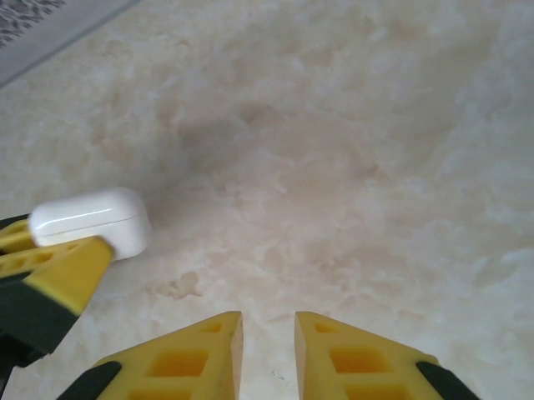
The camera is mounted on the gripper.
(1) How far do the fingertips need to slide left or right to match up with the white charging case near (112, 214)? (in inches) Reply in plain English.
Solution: With respect to the gripper tips, the lateral displacement of the white charging case near (112, 214) is 3.4 inches left.
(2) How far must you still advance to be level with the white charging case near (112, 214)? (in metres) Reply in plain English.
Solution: The along-axis distance from the fingertips to the white charging case near (112, 214) works out to 0.090 metres.
